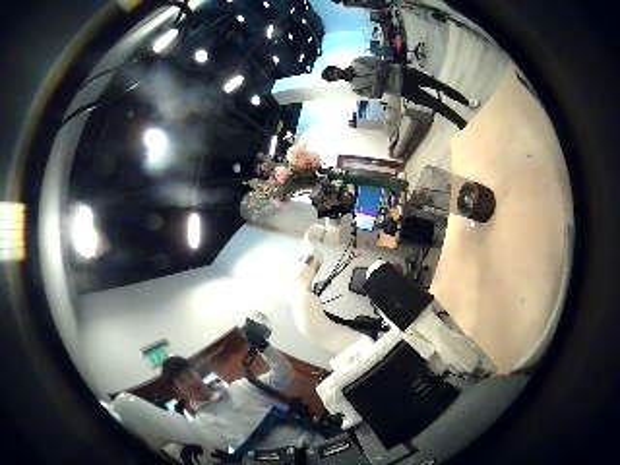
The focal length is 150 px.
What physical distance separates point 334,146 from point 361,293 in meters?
4.011

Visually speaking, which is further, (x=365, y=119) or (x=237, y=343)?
(x=365, y=119)

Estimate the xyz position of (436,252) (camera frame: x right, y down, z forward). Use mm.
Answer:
(1697, 308, 1450)

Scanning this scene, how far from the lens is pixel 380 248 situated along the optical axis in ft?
8.811

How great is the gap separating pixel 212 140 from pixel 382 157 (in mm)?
4326

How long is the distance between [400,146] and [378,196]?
1854 mm

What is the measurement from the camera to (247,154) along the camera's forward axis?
11.759ft

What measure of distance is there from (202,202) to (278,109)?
4.397m

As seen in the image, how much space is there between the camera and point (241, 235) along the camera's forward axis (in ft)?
11.045

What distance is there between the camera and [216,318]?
1431 mm

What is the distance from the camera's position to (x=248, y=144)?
3.546 m

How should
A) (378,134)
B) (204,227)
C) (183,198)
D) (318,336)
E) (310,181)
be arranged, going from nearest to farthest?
(318,336) < (310,181) < (183,198) < (204,227) < (378,134)

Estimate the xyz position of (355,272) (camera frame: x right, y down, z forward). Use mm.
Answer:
(810, 692, 2208)

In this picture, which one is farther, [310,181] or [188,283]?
[188,283]

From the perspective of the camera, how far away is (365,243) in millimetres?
2845

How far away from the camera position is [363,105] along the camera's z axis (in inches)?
117.51

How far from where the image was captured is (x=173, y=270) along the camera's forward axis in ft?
6.956

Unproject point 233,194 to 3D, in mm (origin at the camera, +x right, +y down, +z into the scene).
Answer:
(-1804, -865, 3430)

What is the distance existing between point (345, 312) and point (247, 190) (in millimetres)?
3710

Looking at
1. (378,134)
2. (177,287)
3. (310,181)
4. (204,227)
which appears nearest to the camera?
(310,181)

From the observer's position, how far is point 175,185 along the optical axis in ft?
6.614

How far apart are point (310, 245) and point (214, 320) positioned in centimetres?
170.7

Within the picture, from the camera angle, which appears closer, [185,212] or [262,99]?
[185,212]
